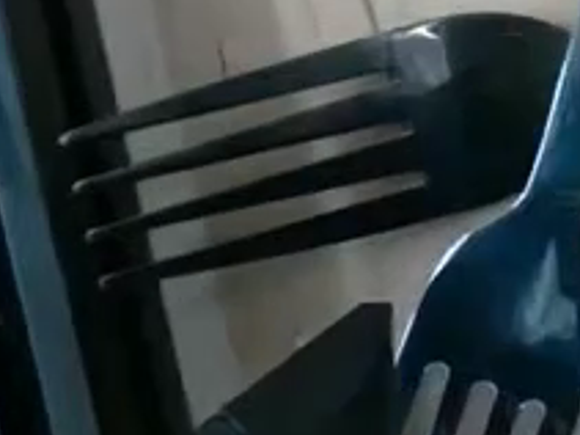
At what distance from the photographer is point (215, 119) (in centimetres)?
10.6

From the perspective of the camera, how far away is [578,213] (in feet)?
0.297

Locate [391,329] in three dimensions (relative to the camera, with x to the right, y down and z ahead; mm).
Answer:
(12, 13, 101)

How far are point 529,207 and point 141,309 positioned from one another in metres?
0.048

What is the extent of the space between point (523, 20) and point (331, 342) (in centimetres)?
3.9

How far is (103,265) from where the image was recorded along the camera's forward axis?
4.23 inches

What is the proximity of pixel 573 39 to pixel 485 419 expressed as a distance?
44 mm

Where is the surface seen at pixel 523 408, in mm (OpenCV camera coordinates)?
(27, 22, 99)

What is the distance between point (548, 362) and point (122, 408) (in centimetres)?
4.9

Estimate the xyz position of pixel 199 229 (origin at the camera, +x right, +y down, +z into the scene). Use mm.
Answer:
(-10, 1, 110)

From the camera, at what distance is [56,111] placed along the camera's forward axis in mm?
106

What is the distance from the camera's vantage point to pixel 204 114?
0.104 m

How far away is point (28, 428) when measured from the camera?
0.105 m

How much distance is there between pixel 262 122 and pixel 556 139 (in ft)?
0.112

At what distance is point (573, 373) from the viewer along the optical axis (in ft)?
0.311

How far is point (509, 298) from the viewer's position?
9.5 centimetres

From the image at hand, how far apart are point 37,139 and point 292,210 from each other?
0.029m

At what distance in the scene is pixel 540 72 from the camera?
91 mm
